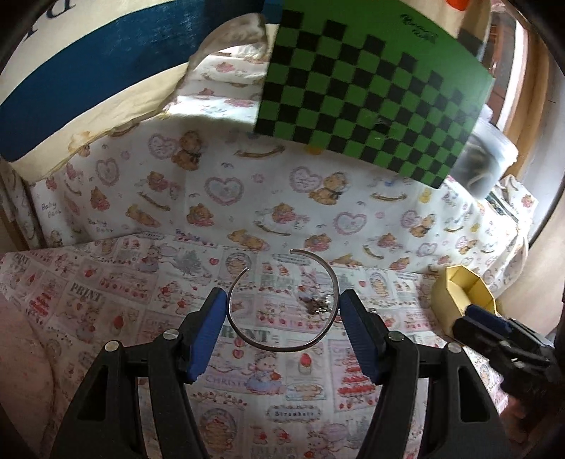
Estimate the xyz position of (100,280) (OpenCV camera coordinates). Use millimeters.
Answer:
(-194, 49, 170)

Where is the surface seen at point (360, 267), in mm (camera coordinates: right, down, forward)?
(102, 40, 265)

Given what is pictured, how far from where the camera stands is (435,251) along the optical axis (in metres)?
0.252

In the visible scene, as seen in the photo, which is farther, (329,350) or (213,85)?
(213,85)

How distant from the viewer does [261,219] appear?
0.216m

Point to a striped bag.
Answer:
[88, 70]

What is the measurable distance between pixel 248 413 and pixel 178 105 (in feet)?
0.871

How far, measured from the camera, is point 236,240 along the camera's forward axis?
0.780ft

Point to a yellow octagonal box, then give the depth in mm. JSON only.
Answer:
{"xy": [462, 296], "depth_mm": 258}

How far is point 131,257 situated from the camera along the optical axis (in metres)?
0.201

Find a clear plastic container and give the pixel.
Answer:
(487, 158)

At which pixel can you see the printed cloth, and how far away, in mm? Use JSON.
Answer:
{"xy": [106, 282], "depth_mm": 171}

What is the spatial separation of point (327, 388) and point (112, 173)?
0.947 feet

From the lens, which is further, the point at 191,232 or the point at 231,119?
the point at 191,232

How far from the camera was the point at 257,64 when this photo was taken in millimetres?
211

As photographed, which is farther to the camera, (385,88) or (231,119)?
(231,119)

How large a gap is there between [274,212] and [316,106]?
111 mm

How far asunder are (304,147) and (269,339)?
16.4cm

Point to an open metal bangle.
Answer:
[282, 349]

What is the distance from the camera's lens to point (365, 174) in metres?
0.180

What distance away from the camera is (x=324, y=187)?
191 mm

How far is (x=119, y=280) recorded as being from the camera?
17.7cm
